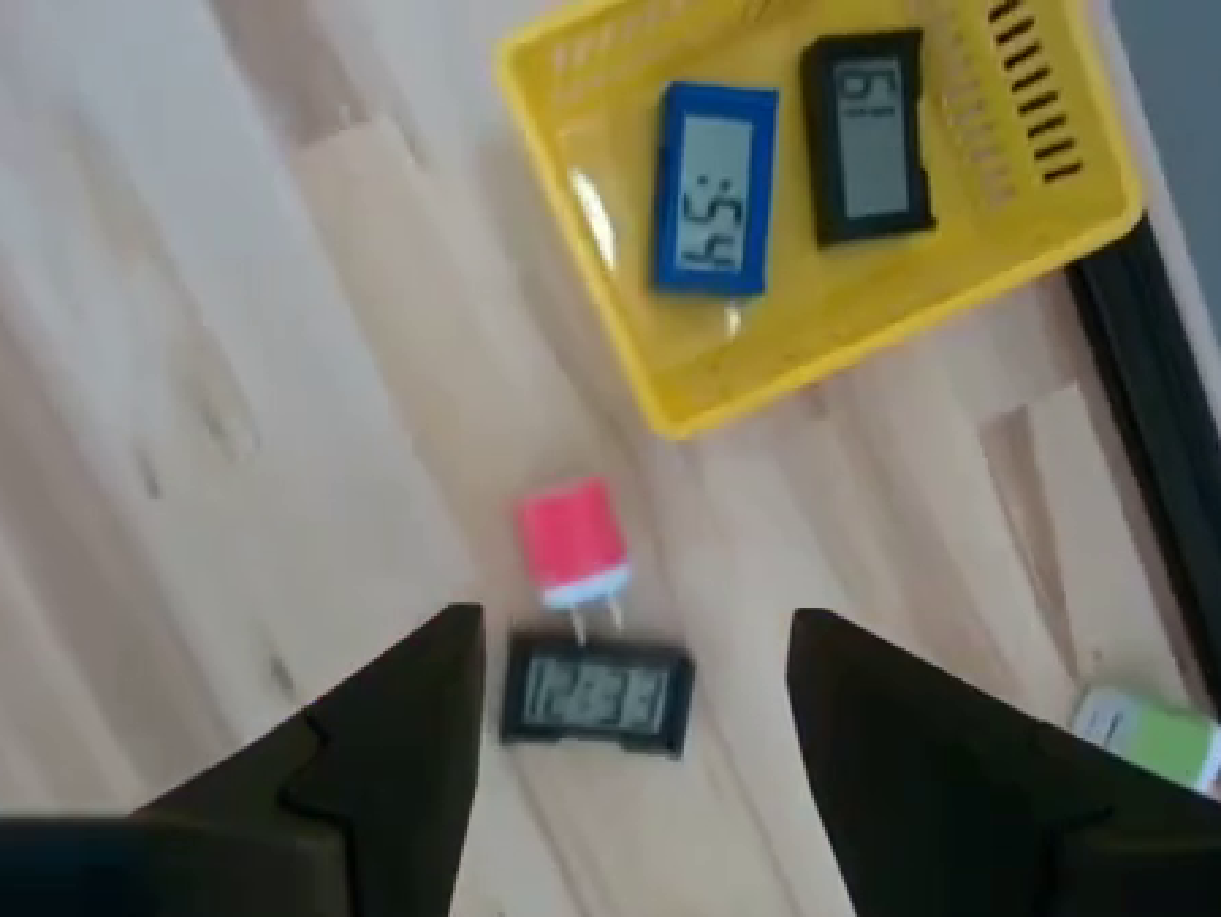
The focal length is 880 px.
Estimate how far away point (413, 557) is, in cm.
29.1
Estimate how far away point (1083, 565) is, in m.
0.317
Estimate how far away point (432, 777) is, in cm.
7.8
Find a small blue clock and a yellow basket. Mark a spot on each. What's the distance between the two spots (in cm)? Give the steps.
Small blue clock: at (714, 126), depth: about 26.9 cm
Yellow basket: at (1035, 191), depth: about 26.8 cm
Gap in the image plane: about 10.0 cm
Depth gap = 26.9 - 26.8 = 0.1 cm
Total distance = sqrt(gap in the image plane^2 + depth gap^2) = sqrt(10.0^2 + 0.1^2) = 10.0 cm
